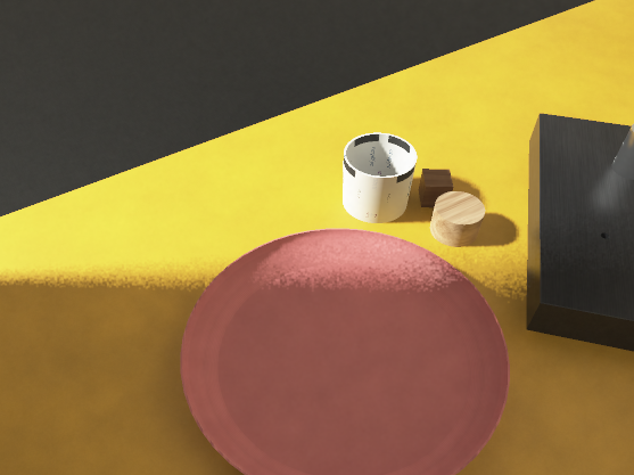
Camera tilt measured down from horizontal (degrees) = 45
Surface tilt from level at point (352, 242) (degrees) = 42
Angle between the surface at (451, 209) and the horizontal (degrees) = 0
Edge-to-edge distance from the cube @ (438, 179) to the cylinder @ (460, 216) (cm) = 0.7
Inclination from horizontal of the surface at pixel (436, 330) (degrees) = 0
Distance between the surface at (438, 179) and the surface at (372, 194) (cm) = 5.9
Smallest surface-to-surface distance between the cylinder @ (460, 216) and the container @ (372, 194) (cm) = 2.2
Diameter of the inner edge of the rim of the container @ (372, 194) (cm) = 5.0
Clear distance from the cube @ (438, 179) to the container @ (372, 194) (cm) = 1.0
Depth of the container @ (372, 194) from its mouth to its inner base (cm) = 3.8
